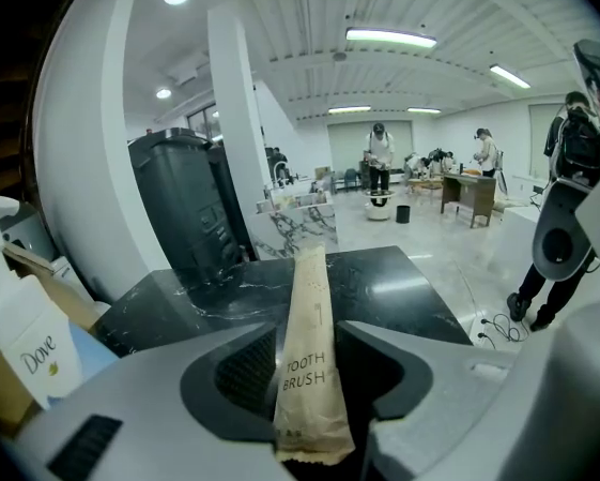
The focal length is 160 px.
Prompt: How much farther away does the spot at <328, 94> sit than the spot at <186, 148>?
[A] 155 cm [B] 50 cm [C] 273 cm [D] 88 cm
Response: C

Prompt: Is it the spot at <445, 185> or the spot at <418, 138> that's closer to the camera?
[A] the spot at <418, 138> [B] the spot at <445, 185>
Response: B

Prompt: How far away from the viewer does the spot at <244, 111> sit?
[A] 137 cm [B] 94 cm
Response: B

